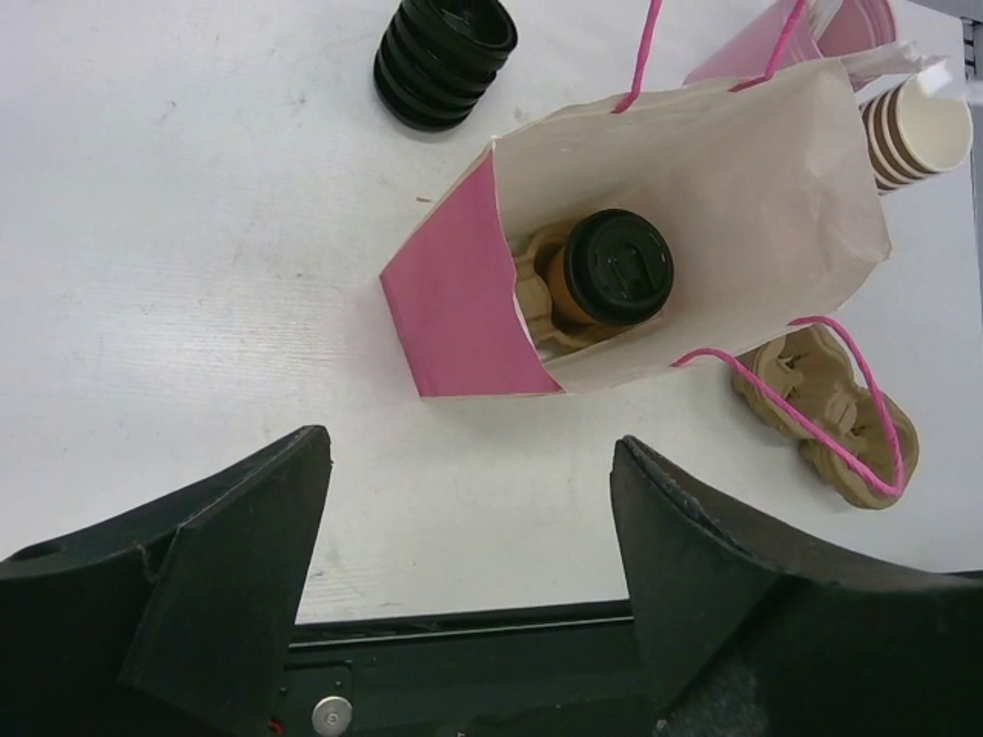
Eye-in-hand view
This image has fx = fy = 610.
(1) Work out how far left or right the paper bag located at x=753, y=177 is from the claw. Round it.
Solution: right by 0.17 m
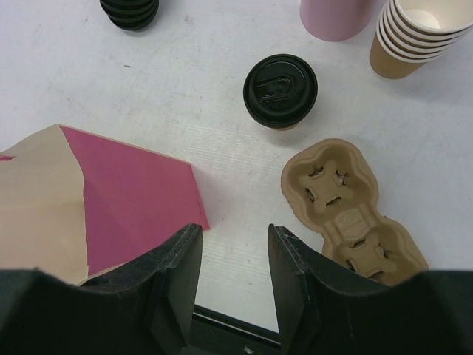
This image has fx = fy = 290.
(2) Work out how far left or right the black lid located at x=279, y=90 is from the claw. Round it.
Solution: right by 0.06 m
